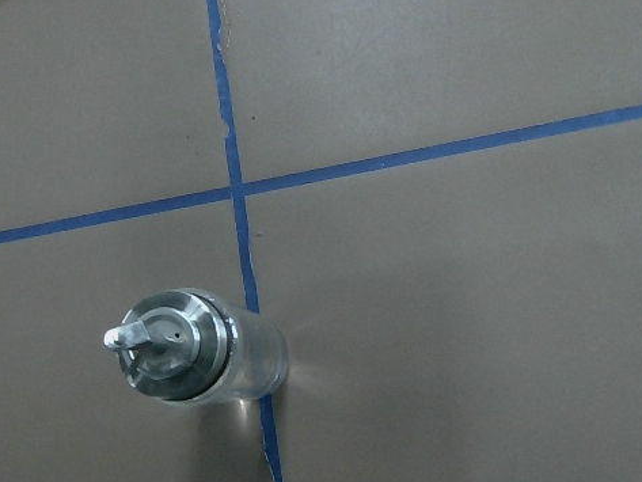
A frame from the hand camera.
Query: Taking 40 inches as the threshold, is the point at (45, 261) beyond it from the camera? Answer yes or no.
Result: No.
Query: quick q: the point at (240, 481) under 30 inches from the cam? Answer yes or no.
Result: Yes.
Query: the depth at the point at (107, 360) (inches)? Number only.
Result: 18.3
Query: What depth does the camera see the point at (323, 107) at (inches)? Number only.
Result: 19.3
